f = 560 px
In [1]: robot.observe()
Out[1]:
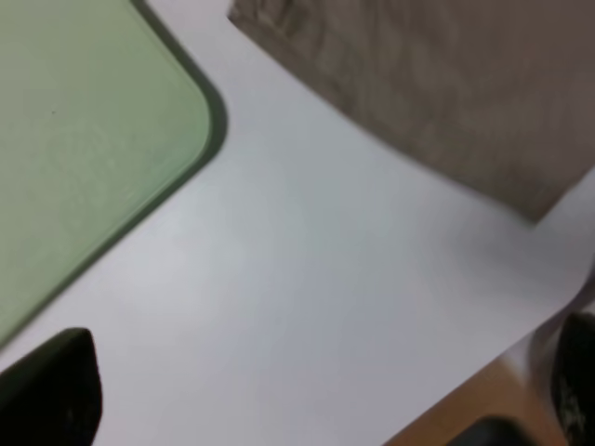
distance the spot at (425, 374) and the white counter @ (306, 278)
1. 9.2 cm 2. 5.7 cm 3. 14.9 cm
1
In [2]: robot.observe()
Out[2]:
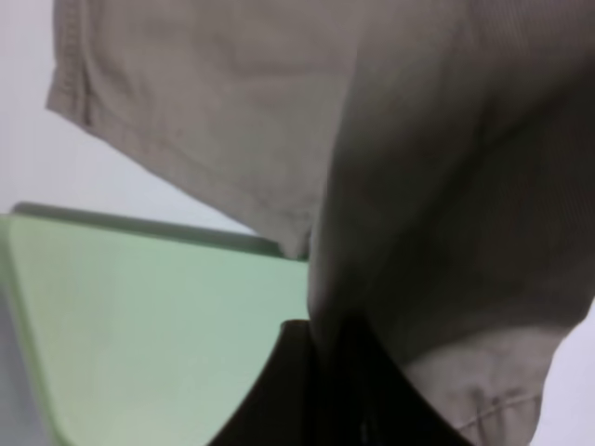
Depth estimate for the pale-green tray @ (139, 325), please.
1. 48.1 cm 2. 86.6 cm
1
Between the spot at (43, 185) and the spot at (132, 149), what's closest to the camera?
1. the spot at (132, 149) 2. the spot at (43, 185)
1
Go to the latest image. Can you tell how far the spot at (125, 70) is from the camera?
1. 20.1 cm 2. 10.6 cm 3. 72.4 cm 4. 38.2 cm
4
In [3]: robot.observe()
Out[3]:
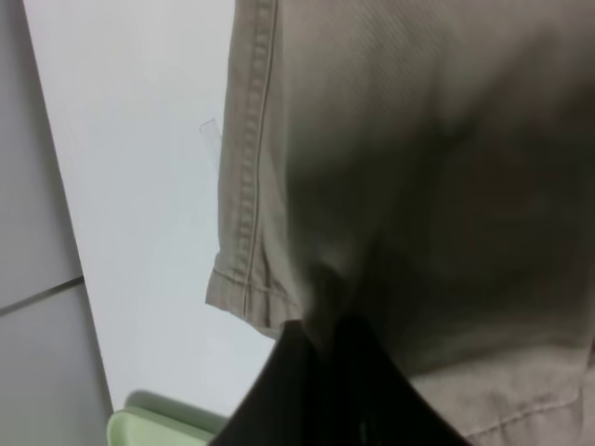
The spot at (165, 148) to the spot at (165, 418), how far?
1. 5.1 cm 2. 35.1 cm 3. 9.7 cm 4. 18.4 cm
4
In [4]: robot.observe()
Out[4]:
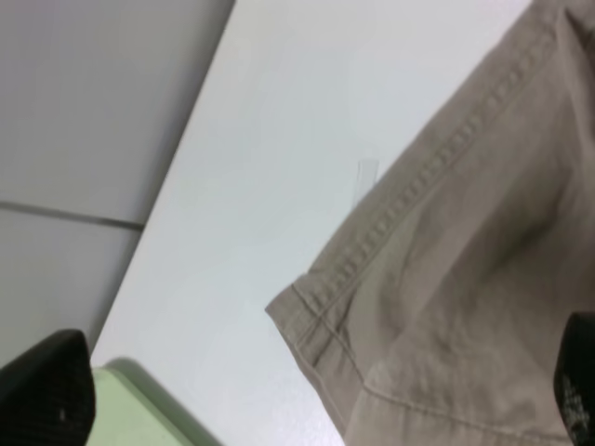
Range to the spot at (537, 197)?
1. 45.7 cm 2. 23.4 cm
2
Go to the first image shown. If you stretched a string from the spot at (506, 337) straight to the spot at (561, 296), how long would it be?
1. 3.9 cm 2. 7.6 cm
1
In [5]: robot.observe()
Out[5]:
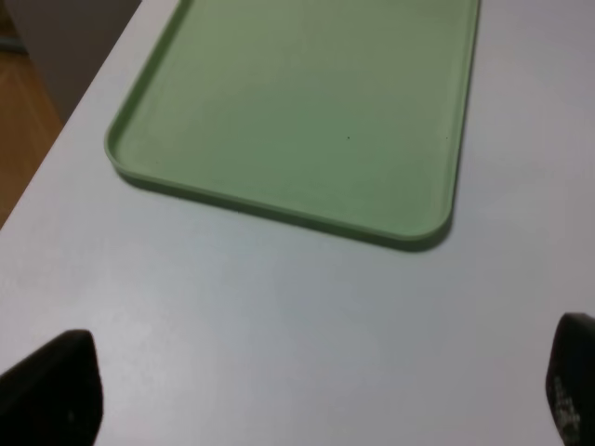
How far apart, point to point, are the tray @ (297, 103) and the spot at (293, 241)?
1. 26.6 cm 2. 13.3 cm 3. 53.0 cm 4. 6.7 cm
2
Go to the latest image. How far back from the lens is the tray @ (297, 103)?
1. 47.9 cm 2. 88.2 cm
1
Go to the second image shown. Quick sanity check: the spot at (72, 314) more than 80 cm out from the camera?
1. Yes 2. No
2
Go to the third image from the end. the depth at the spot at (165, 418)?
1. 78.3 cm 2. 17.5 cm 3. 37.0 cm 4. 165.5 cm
3
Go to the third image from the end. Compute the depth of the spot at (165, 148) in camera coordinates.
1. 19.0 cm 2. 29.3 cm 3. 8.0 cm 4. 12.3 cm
2
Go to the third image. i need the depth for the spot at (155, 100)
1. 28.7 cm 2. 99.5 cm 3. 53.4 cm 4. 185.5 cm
1
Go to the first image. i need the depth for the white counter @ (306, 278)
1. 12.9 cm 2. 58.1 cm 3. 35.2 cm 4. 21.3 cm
3
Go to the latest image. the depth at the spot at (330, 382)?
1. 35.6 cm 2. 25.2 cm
1
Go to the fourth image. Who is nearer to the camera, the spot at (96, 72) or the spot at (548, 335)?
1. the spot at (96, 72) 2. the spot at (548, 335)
2
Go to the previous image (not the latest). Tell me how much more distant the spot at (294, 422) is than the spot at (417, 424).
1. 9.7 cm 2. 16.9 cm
1
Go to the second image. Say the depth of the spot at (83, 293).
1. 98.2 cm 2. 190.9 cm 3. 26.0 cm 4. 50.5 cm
4
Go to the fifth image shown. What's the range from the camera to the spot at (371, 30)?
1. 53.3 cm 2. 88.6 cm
1
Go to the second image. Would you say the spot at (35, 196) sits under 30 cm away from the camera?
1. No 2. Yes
1
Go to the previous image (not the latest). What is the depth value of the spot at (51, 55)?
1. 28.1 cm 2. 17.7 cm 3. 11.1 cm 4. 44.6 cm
1
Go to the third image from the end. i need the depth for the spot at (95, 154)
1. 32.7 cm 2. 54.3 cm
1
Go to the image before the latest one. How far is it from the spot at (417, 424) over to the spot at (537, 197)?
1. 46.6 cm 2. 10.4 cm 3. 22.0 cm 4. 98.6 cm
2
